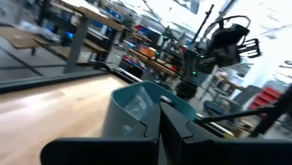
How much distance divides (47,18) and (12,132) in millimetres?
2638

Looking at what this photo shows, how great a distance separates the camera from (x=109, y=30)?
1952 mm

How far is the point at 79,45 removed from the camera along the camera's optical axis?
1.403m

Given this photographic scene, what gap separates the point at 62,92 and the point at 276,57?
17.758ft

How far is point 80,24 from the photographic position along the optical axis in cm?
132.8

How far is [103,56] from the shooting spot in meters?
2.031

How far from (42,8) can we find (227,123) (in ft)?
11.056

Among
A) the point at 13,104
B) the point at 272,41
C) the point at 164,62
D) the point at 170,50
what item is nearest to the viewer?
the point at 13,104

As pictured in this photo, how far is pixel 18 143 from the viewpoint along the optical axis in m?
0.240

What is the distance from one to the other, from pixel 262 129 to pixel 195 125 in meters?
0.775

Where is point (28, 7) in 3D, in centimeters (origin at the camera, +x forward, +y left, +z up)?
(267.0, 216.9, 138.6)

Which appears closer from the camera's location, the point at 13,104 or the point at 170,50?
the point at 13,104

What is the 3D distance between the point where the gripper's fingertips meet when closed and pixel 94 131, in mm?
289

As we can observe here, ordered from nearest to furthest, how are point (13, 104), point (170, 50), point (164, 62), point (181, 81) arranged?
point (13, 104) < point (181, 81) < point (164, 62) < point (170, 50)

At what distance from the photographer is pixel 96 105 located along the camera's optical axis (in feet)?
1.474

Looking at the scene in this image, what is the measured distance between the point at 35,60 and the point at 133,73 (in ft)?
5.191

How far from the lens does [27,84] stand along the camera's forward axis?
366 millimetres

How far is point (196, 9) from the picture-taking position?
462.1 cm

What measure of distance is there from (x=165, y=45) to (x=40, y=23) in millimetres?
2063

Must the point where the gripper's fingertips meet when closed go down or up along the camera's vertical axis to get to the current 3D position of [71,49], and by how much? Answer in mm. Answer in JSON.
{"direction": "up", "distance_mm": 351}

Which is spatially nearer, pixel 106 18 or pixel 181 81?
pixel 181 81

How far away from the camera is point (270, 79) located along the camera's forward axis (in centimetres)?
423.6

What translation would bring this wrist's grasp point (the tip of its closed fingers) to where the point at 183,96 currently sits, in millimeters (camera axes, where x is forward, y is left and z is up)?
(568, -158, -36)

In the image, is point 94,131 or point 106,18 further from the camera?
point 106,18

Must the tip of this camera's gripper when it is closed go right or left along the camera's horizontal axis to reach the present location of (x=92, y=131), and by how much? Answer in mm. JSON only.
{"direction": "left", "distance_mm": 137}

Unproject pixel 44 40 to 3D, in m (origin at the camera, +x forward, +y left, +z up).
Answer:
(1.885, 1.326, 0.562)

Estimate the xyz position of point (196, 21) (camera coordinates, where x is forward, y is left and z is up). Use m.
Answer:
(4.653, -1.578, 1.986)
